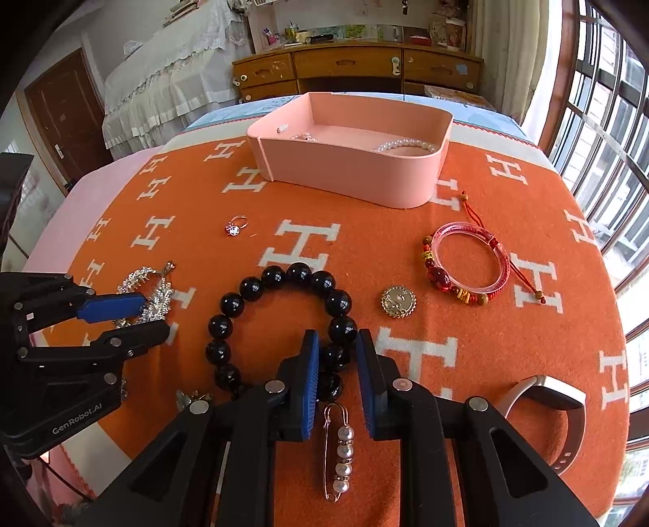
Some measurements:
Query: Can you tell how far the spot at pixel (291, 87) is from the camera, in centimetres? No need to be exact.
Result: 95
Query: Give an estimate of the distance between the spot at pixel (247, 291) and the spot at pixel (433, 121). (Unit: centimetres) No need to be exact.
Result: 24
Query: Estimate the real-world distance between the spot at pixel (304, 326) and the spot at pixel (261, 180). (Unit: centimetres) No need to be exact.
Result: 16
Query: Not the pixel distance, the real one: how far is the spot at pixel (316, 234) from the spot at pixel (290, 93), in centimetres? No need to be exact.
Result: 122
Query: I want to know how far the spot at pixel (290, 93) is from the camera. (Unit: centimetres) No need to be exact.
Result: 98
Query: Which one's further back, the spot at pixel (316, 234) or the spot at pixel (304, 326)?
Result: spot at pixel (316, 234)
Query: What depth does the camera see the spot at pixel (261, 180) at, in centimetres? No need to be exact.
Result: 22
